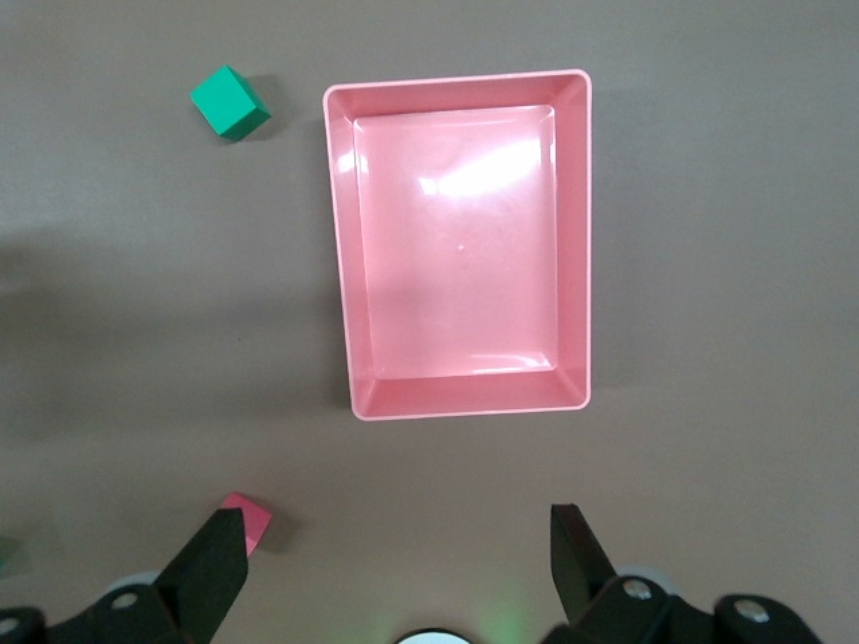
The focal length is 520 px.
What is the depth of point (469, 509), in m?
0.662
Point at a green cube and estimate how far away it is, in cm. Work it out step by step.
Pixel: (228, 103)
Edge pixels: (206, 121), (251, 89)
Span in the image = √((251 - 206)² + (121 - 89)²) = 55 px
True span ≈ 5.5 cm
Depth = focal length · true span / span in the image = 520 · 5.5 / 55 = 52.0 cm
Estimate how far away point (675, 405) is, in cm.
62.8
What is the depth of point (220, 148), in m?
0.568
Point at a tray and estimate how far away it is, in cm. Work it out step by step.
Pixel: (342, 269)
Edge pixels: (456, 78), (477, 414)
Span in the image = √((477 - 456)² + (414 - 78)²) = 337 px
True span ≈ 32.6 cm
Depth = focal length · true span / span in the image = 520 · 32.6 / 337 = 50.3 cm
